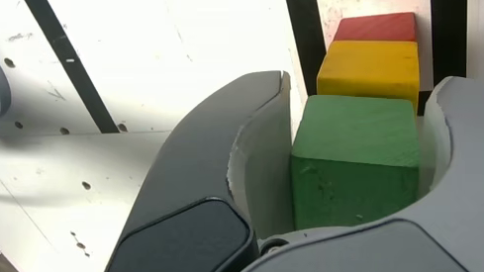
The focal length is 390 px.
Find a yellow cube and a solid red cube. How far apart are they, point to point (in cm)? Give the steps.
Yellow cube: at (358, 68), depth ≈ 16.2 cm
Solid red cube: at (389, 27), depth ≈ 20.0 cm
Gap in the image plane ≈ 3.5 cm
Depth gap = 20.0 - 16.2 = 3.8 cm
Distance = sqrt(gap in the image plane^2 + depth gap^2) = sqrt(3.5^2 + 3.8^2) = 5.2 cm
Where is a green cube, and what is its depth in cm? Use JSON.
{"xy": [354, 149], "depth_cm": 12.1}
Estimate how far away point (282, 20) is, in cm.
23.3
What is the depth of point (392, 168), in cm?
11.4
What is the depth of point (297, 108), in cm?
26.7
